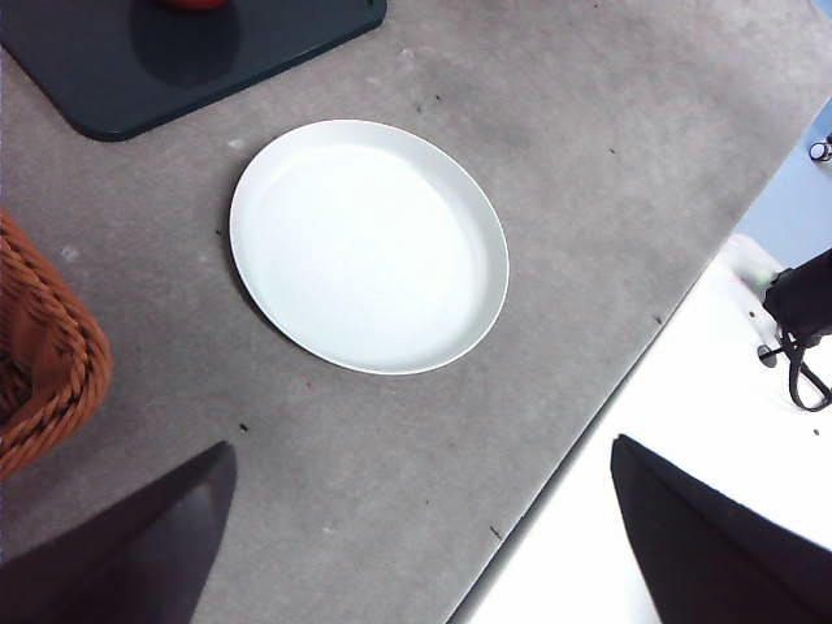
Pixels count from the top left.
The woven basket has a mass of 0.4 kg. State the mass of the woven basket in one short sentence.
The woven basket has a mass of 0.4 kg.
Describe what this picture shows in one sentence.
A round white dish sits on a grey surface between two dark gripper fingers, with part of a brown woven basket on the left and a dark tray with something red on it at the top.
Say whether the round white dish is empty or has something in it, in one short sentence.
The round white dish is empty.
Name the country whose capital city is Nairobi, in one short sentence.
Nairobi is the capital of Kenya.
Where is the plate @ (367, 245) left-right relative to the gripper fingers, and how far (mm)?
left 40 millimetres
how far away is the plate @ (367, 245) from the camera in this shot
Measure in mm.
approx. 396 millimetres
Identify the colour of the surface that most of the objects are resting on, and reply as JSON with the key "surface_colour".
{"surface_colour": "grey"}
